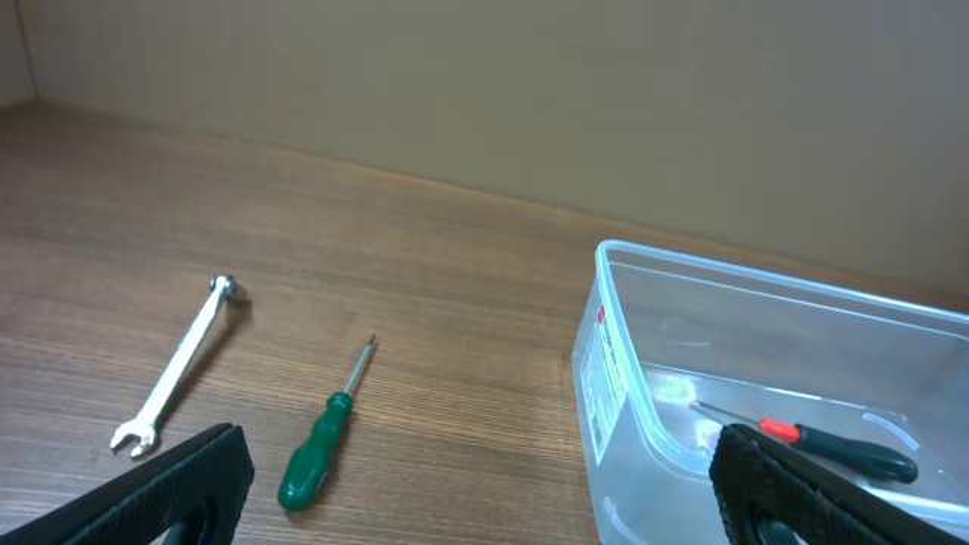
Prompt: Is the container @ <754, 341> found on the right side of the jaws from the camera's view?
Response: yes

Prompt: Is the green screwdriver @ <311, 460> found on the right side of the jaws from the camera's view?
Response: no

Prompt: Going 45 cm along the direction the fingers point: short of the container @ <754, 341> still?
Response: no

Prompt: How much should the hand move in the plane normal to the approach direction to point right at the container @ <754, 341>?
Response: In the gripper's frame, pointing the fingers straight at the container @ <754, 341> calls for a shift of 20.7 cm to the right and 13.9 cm down.

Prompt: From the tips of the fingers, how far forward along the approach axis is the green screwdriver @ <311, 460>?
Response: The gripper's remaining advance to be level with the green screwdriver @ <311, 460> is 11.1 cm.

